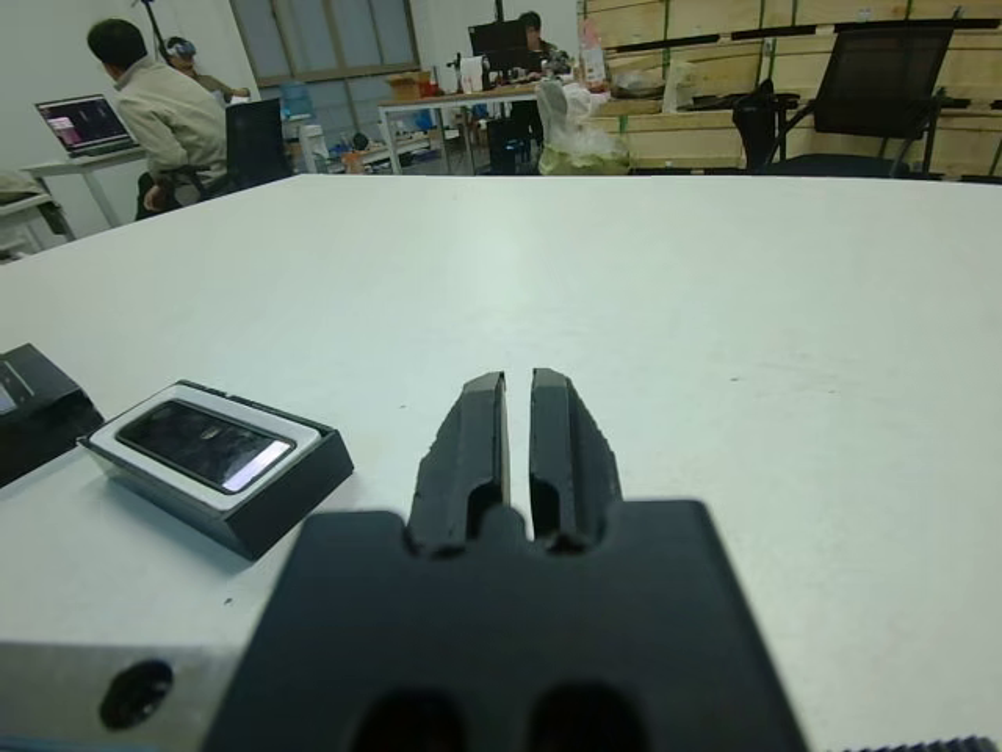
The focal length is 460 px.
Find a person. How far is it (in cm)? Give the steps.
Pixel: (158, 110)
Edge pixels: (123, 118), (211, 93)
Span in the image = sqrt((211 - 123)**2 + (118 - 93)**2) = 91 px
Actual span ~ 35.9 cm
Distance from the camera = focal length * actual span / span in the image = 460 * 35.9 / 91 = 181.5 cm
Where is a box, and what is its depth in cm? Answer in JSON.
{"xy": [221, 455], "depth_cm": 17.6}
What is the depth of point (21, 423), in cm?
20.7
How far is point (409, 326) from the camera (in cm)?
30.1
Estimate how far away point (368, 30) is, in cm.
427.3
